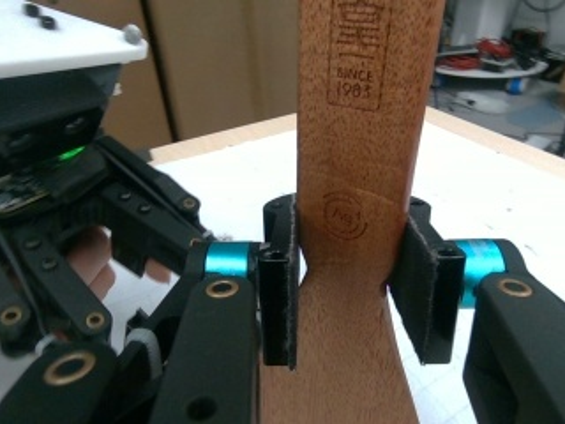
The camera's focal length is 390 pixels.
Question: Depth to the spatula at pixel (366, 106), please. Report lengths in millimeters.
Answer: 78

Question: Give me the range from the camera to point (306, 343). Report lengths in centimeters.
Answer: 10.5

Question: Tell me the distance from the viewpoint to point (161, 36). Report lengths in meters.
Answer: 1.610

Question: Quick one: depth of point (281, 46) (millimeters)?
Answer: 1856

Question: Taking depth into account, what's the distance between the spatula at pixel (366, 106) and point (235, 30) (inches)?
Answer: 72.2

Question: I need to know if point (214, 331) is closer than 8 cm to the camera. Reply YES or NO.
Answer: YES.

